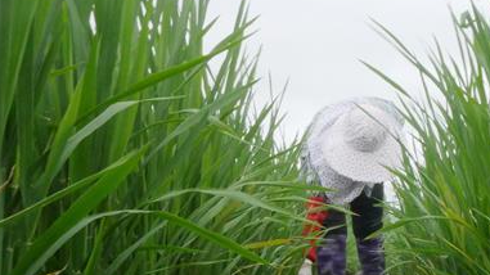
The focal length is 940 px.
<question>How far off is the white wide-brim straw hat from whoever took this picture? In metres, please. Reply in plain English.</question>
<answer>It's roughly 4.53 m from the lens.</answer>
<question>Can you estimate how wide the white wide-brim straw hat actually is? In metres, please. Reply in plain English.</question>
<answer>I'd put it at 0.39 m.</answer>
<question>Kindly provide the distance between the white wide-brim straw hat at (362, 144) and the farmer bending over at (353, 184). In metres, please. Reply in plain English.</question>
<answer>That's roughly 0.21 m.</answer>
